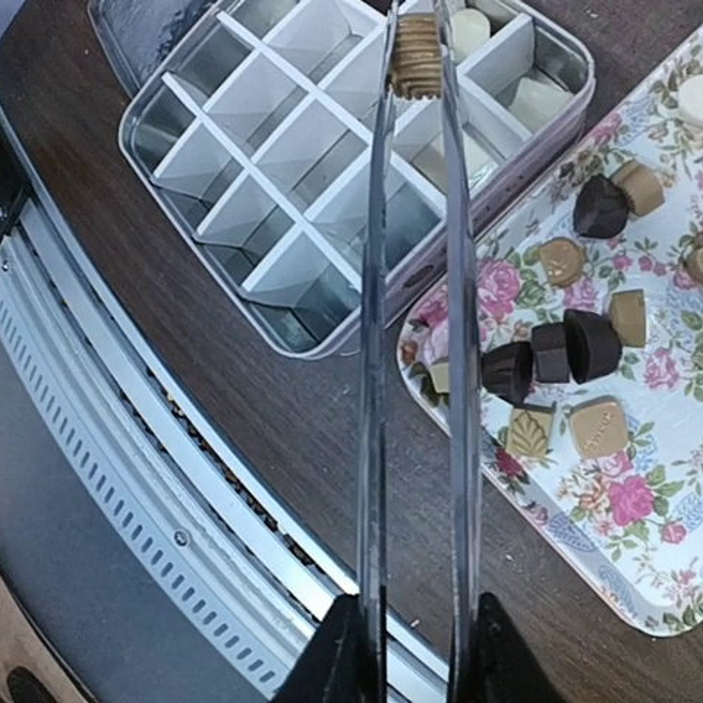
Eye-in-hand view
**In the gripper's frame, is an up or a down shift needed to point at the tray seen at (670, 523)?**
Down

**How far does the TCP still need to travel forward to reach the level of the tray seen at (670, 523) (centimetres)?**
10 cm

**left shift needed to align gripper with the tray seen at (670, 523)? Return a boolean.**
False

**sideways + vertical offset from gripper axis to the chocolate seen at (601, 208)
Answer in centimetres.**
8 cm to the right, 6 cm up

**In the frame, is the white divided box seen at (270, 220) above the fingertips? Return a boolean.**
True

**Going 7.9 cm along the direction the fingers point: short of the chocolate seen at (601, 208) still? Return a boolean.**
True

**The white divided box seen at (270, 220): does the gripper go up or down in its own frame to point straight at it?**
Up

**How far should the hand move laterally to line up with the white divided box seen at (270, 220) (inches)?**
3 in to the left

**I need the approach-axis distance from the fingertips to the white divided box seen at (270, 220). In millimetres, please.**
198 mm

